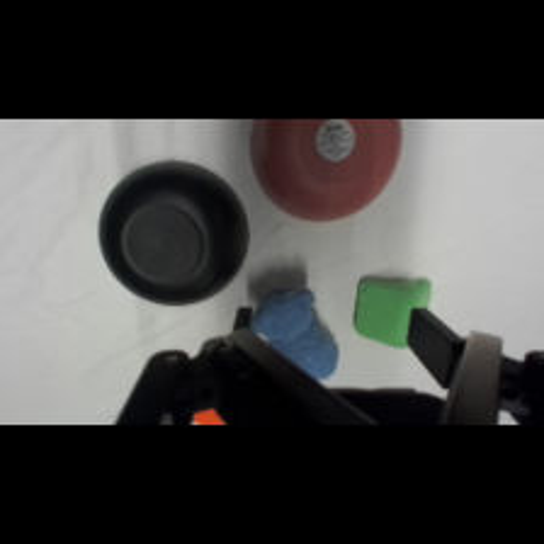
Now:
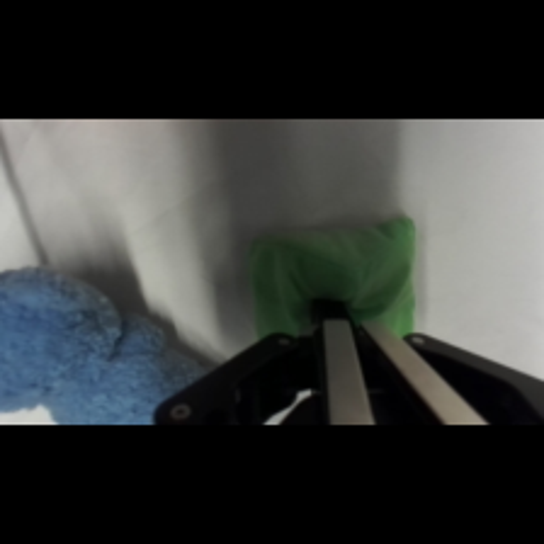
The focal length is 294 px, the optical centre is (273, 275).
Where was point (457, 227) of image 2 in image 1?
[443, 286]
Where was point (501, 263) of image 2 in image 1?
[460, 304]
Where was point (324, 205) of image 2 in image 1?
[389, 270]
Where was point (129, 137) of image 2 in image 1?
[318, 234]
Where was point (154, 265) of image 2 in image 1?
[313, 286]
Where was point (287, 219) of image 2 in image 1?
[373, 274]
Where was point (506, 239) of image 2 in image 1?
[463, 294]
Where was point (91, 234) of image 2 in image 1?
[291, 269]
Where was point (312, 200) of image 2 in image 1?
[384, 267]
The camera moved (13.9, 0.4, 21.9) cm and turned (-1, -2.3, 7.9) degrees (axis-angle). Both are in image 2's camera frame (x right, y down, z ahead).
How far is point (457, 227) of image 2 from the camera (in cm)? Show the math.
Match in image 1: (443, 286)
Lens distortion: small
With the camera's turn undone = (443, 286) rotated by (1, 2.3, -7.9) degrees = (459, 256)
Parallax in y = 256 − 227 = 29 px
Pixels from centre = 256 − 275 = -19 px
Depth = (focal length × move down − pixels from centre × move ahead) ÷ parallax = (294 × 0.4 − (-19) × 21.9) ÷ 29 = (117.6 − (-416.1)) ÷ 29 = 533.7 ÷ 29 = 18.4 cm
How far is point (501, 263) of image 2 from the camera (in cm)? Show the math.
Match in image 1: (460, 304)
Lens distortion: small
With the camera's turn undone = (460, 304) rotated by (1, 2.3, -7.9) degrees = (479, 272)
Parallax in x = 479 − 501 = -22 px
Pixels from centre = 479 − 273 = 206 px
Depth = (focal length × move right − pixels from centre × move ahead) ÷ parallax = (294 × 13.9 − 206 × 21.9) ÷ (-22) = (4086.6 − 4511.4) ÷ (-22) = -424.8 ÷ (-22) = 19.3 cm
